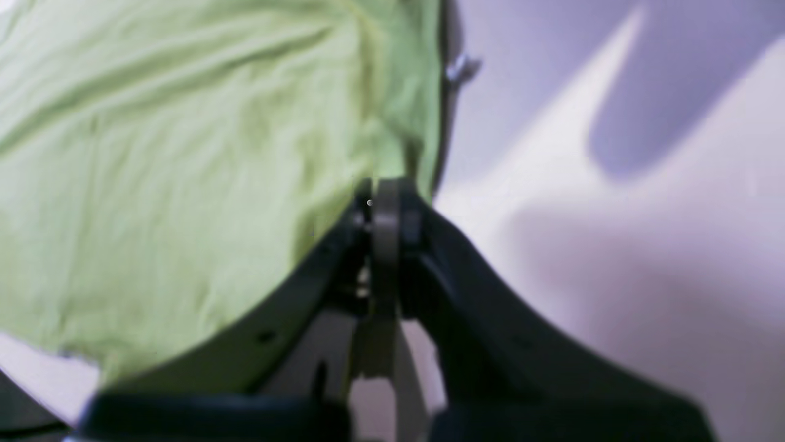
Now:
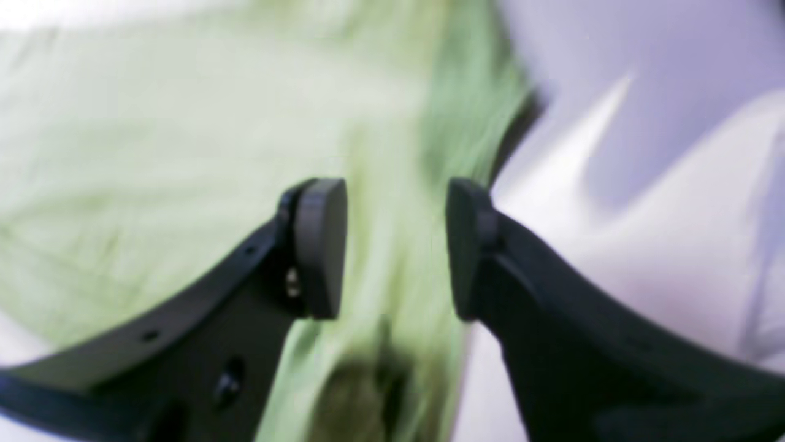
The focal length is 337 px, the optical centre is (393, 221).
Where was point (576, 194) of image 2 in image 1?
[584, 168]
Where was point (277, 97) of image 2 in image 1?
[230, 89]
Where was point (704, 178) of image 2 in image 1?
[760, 128]
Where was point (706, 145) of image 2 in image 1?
[762, 82]
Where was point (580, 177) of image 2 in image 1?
[589, 144]
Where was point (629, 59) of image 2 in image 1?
out of view
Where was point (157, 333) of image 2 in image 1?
on the gripper
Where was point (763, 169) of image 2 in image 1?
out of view
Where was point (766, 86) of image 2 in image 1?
out of view
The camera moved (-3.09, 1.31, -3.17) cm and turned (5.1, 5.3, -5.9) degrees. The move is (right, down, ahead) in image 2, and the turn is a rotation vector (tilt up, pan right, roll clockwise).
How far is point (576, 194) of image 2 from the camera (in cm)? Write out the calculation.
Match in image 1: (584, 168)
Lens distortion: small
Corrected for the turn = (584, 168) rotated by (-5.1, -5.3, 5.9) degrees = (546, 217)
Disparity in x = 546 - 576 = -30 px
Pixels from centre = 546 - 393 = 153 px
Depth = (focal length * move right - pixels from centre * move ahead) / disparity = (337 * (-3.09) - 153 * (-3.17)) / (-30) = (-1041.33 - (-485.01)) / (-30) = -556.32 / (-30) = 18.5 cm
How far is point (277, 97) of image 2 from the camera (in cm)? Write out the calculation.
Match in image 1: (230, 89)
Lens distortion: small
Corrected for the turn = (230, 89) rotated by (-5.1, -5.3, 5.9) degrees = (209, 99)
Disparity in x = 209 - 277 = -68 px
Pixels from centre = 209 - 393 = -184 px
Depth = (focal length * move right - pixels from centre * move ahead) / disparity = (337 * (-3.09) - (-184) * (-3.17)) / (-68) = (-1041.33 - 583.28) / (-68) = -1624.61 / (-68) = 23.9 cm
